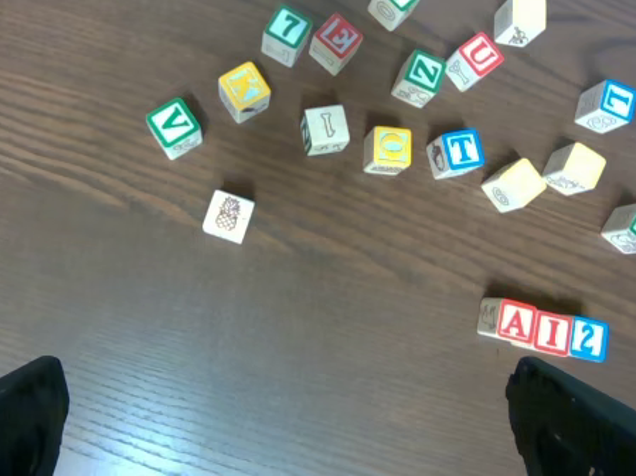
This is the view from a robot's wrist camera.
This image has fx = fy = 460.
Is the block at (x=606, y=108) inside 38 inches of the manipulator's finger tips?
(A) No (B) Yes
B
